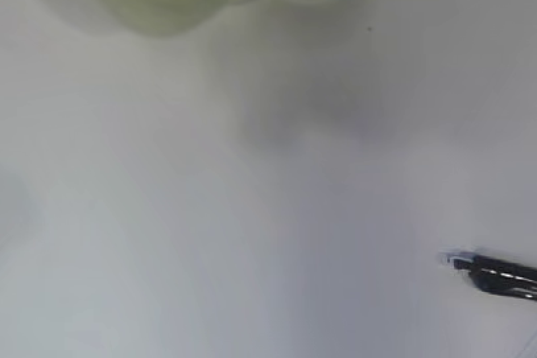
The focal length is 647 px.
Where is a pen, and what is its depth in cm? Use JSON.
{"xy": [516, 277], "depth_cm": 30.1}
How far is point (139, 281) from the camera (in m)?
0.31
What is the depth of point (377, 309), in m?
0.31
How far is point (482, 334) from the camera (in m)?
0.31
